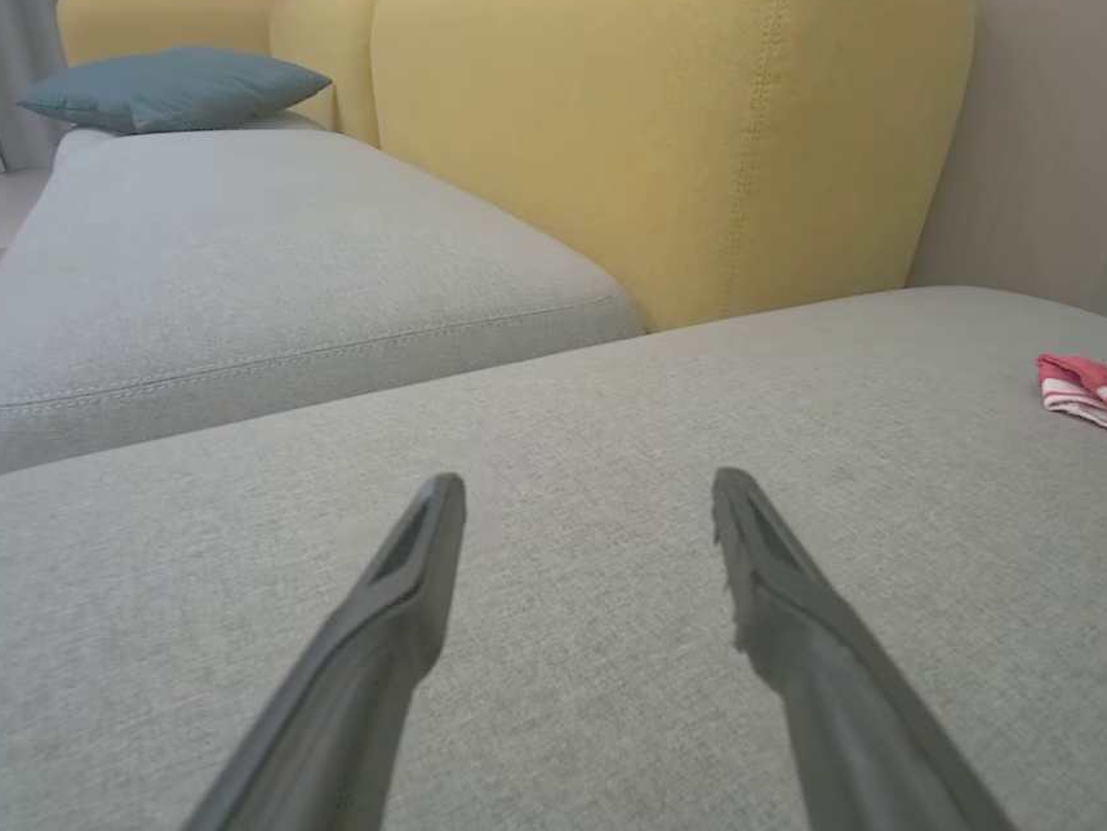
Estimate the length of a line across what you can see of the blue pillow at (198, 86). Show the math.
Real size ≈ 66.3 cm
Edge pixels: (20, 99), (328, 78)
Size in pixels = √((328 − 20)² + (99 − 78)²) = 309 px
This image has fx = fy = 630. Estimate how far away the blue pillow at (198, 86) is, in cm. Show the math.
Depth = focal length × real size / size in pixels = 630 × 66.3 / 309 = 135.2 cm
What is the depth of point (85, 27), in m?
1.969
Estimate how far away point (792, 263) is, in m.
0.597
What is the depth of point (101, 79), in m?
1.247
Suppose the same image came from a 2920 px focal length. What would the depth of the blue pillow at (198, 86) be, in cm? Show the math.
Depth = focal length × real size / size in pixels = 2920 × 66.3 / 309 = 626.5 cm
